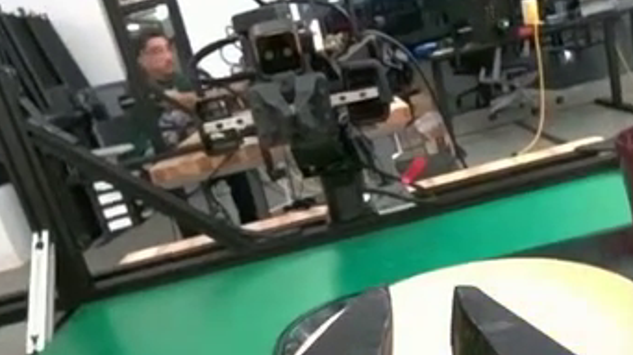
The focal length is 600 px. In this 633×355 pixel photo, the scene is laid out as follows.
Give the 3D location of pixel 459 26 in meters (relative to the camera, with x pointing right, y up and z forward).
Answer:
(1.056, 1.101, 4.422)

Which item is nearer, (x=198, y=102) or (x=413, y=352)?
(x=413, y=352)

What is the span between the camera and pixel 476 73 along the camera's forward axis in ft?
15.048

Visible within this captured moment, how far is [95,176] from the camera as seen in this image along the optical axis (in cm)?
81.4

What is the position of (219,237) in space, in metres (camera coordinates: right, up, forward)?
(-0.126, -0.080, 0.809)

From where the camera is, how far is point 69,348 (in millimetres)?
674

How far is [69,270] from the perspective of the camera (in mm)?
819

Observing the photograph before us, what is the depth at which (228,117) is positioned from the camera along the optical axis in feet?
1.939

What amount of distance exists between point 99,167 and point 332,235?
1.036 feet

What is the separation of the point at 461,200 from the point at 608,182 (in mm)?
181

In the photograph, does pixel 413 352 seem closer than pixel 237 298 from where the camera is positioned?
Yes

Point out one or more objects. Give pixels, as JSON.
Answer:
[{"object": "plate", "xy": [565, 331]}]

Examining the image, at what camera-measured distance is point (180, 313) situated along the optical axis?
0.684m

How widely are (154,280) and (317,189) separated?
24.5 cm

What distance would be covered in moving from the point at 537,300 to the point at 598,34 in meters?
4.669

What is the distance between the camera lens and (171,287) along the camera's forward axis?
2.564ft

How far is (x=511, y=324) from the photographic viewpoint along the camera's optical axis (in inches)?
3.35

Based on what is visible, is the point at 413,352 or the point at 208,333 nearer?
the point at 413,352
